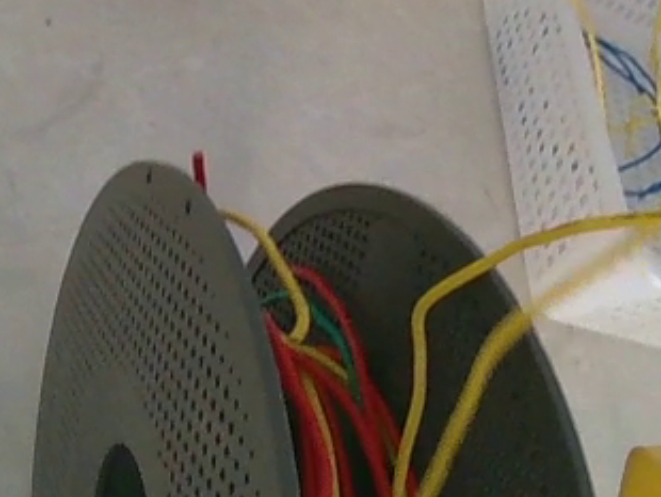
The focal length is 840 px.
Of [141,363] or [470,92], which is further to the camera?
[470,92]

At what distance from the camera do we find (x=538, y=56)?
48.3cm

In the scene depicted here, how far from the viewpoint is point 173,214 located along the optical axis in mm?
175

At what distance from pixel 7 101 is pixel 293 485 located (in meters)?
0.29

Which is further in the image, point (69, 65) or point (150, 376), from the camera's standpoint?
point (69, 65)

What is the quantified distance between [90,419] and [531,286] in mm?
308

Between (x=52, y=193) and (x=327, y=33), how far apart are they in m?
0.21

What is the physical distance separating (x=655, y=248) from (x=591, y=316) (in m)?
0.13

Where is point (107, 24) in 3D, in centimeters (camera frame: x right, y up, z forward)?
(-11.6, 11.6, 42.2)

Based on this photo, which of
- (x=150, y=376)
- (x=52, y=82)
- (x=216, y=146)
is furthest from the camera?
(x=216, y=146)

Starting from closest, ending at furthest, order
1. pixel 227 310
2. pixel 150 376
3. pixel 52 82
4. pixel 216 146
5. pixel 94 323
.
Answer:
pixel 227 310, pixel 150 376, pixel 94 323, pixel 52 82, pixel 216 146

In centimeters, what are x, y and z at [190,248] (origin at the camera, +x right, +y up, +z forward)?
(-2.8, 0.0, 16.6)

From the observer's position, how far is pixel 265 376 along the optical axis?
0.467 feet

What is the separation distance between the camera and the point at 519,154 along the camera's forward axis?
50.0 cm

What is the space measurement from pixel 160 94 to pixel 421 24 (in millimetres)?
208

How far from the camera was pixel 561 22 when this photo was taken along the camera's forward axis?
1.478ft

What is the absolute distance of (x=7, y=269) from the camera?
0.34 metres

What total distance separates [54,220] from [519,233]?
0.26 meters

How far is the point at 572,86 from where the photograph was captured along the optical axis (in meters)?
0.43

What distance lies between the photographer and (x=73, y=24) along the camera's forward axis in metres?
0.41

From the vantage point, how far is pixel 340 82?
1.592 ft

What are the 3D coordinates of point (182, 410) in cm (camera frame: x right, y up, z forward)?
(-2.9, -3.1, 16.4)

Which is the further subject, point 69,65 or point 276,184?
point 276,184
